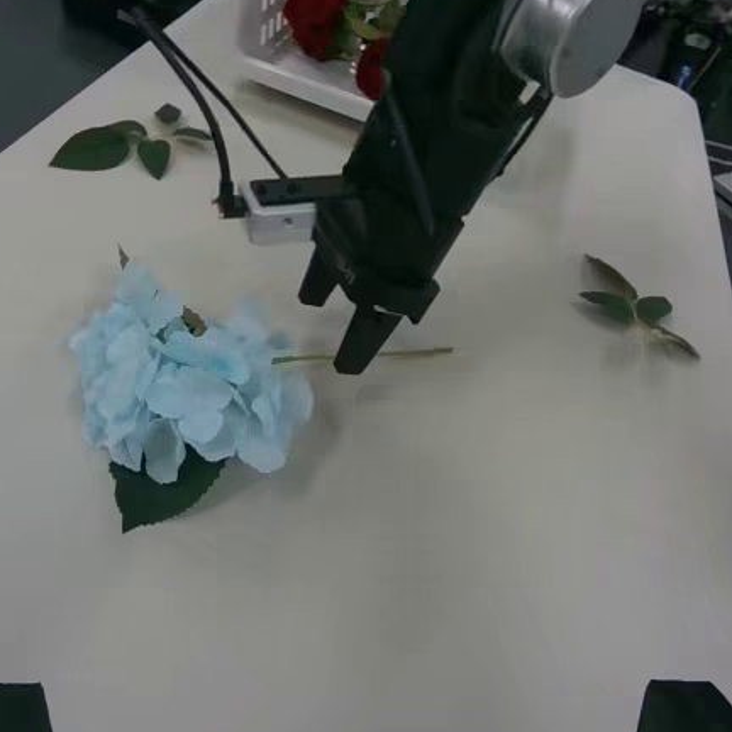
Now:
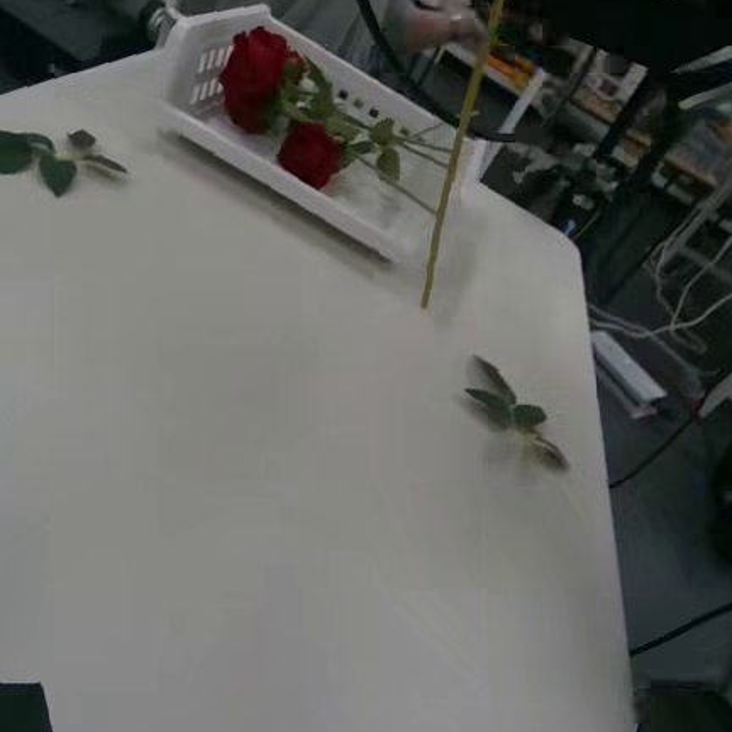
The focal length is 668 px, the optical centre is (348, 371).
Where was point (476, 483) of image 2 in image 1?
[602, 391]
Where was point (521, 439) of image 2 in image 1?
[645, 335]
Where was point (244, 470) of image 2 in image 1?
[373, 416]
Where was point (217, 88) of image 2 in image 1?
[284, 22]
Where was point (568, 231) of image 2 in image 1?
[682, 80]
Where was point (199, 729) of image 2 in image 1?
[370, 653]
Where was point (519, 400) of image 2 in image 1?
[640, 295]
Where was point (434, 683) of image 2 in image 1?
[577, 591]
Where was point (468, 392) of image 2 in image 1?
[584, 296]
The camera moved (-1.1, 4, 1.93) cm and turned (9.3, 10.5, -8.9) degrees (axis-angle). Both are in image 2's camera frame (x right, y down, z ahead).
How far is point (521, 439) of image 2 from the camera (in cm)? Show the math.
In image 1: (645, 335)
Lens distortion: small
With the camera's turn undone = (645, 335) rotated by (-9.3, -10.5, 8.9) degrees = (504, 477)
Shift in y = 477 - 439 = 38 px
Pixels from centre = 477 - 371 = 106 px
Depth = (focal length × move down - pixels from centre × move ahead) / shift = (668 × 4 - 106 × 1.93) / 38 = (2672 - 204.58) / 38 = 2467.42 / 38 = 64.9 cm
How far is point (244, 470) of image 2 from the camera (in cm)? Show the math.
In image 1: (373, 416)
Lens distortion: small
With the camera's turn undone = (373, 416) rotated by (-9.3, -10.5, 8.9) degrees = (233, 522)
Shift in y = 522 - 470 = 52 px
Pixels from centre = 522 - 371 = 151 px
Depth = (focal length × move down - pixels from centre × move ahead) / shift = (668 × 4 - 151 × 1.93) / 52 = (2672 - 291.43) / 52 = 2380.57 / 52 = 45.8 cm
